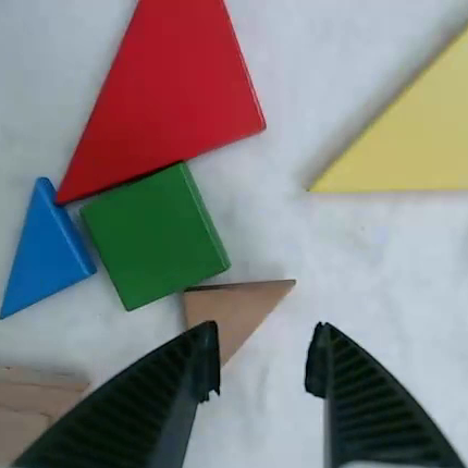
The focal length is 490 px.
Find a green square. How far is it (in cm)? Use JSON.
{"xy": [157, 233], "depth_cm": 15.3}
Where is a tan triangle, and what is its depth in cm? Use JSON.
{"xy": [230, 310], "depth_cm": 15.6}
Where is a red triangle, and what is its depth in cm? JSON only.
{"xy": [168, 91], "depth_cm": 14.6}
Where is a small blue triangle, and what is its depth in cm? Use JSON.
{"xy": [45, 248], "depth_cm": 15.5}
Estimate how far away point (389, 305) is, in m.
0.16
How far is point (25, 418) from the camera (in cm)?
17.2
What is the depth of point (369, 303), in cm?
16.1
